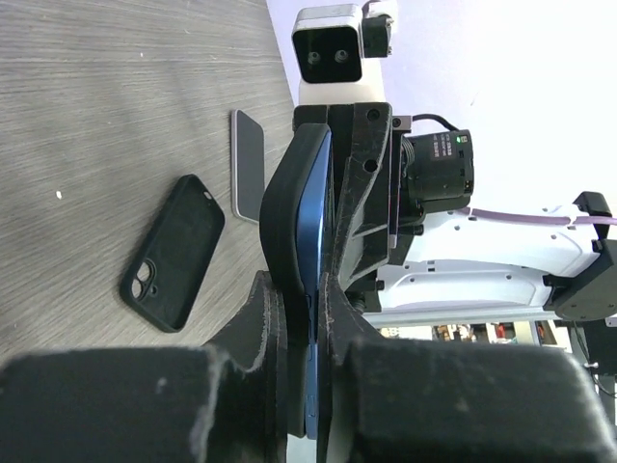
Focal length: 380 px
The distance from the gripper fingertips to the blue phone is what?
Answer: 4.1 centimeters
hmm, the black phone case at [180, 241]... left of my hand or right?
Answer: left
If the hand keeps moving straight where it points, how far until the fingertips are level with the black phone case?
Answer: 14.8 centimeters
